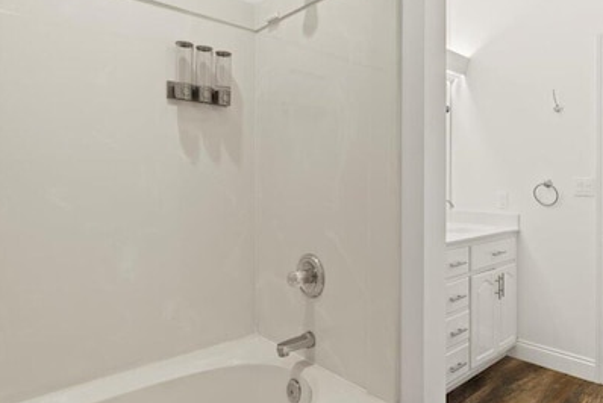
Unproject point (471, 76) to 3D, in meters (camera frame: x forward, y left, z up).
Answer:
(2.99, -1.30, 0.95)

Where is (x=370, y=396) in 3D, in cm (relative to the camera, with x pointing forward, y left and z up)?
(134, -23, -62)

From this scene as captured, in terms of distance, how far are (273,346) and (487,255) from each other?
57.5 inches

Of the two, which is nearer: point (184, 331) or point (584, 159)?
point (184, 331)

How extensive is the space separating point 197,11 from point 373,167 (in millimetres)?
974

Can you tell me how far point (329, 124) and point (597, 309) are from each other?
2110mm

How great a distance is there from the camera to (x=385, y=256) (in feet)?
4.24

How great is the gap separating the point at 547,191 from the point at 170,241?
2316mm

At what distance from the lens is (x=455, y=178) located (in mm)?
3143

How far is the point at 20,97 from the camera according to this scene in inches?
54.8

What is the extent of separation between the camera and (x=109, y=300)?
1.58 metres

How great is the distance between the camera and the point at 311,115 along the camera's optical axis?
156 centimetres

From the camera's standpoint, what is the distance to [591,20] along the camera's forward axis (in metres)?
2.32

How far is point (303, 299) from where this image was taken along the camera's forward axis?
5.39 ft

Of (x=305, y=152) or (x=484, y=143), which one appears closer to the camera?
(x=305, y=152)

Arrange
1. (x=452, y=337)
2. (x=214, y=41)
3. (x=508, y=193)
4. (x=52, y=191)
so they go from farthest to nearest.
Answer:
(x=508, y=193) > (x=452, y=337) > (x=214, y=41) > (x=52, y=191)

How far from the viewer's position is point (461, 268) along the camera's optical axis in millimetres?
2283

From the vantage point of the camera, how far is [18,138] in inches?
55.1

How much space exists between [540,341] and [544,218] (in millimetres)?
826

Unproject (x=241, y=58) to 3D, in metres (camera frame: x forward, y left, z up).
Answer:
(1.81, 0.24, 0.62)

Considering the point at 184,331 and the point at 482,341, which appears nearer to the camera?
the point at 184,331

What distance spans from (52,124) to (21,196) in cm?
24

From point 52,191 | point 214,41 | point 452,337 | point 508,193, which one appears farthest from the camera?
point 508,193
